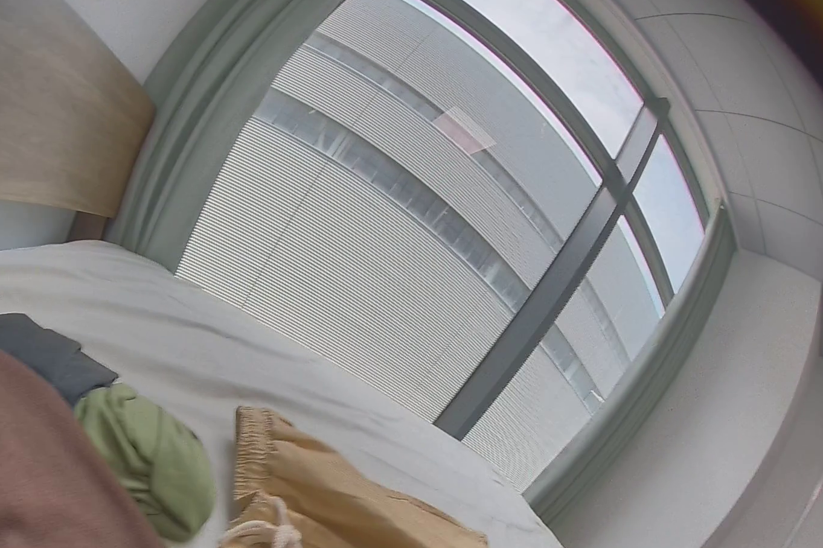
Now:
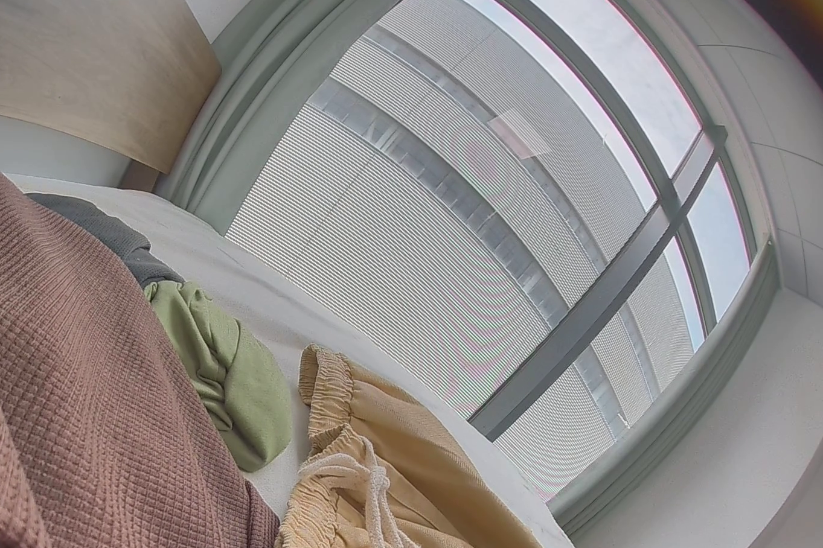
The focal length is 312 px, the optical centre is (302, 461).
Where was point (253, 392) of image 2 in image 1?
[173, 480]
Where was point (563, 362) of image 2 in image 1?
[528, 345]
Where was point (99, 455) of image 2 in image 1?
out of view
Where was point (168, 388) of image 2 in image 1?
[99, 501]
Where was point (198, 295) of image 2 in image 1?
[121, 401]
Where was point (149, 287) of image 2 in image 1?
[79, 405]
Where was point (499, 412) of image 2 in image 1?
[469, 404]
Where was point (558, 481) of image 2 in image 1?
[537, 464]
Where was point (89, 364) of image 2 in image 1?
[37, 506]
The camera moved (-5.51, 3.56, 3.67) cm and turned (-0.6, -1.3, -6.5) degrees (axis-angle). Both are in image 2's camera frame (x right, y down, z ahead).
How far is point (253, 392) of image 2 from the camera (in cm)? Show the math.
Same point in image 1: (173, 480)
Lens distortion: small
Without the rotation = (173, 480) rotated by (0.6, 1.3, 6.5) degrees = (180, 462)
Disparity in x = 180 − 253 = -73 px
Pixels from centre = 180 − 302 = -122 px
Depth = (focal length × move right − pixels from centre × move ahead) / disparity = (312 × (-5.51) − (-122) × 3.67) / (-73) = (-1719.12 − (-447.74)) / (-73) = -1271.38 / (-73) = 17.4 cm
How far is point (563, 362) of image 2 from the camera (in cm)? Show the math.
Same point in image 1: (528, 345)
Lens distortion: too large to triangulate
Depth by eye ≈ 104.9 cm
